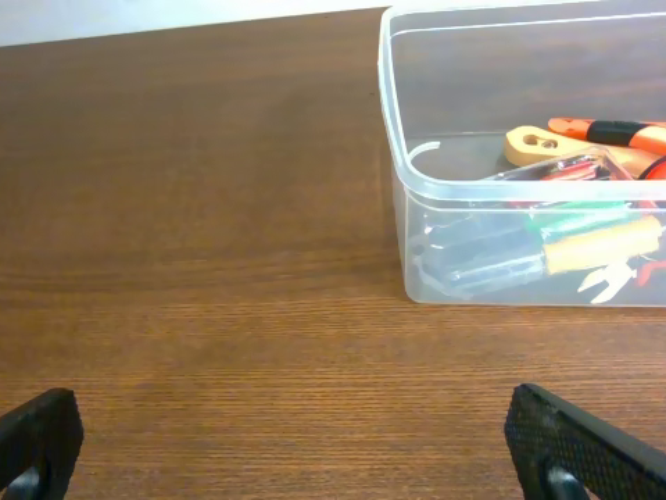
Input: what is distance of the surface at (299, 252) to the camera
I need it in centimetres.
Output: ~29.2 centimetres
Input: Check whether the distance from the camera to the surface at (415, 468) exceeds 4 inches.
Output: yes
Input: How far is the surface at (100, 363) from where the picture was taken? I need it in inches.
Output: ~9.6 inches
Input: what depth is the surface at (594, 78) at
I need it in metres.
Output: ~0.333 metres
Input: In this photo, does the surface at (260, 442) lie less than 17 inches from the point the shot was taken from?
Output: yes
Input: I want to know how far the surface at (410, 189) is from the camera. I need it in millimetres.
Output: ~191 millimetres
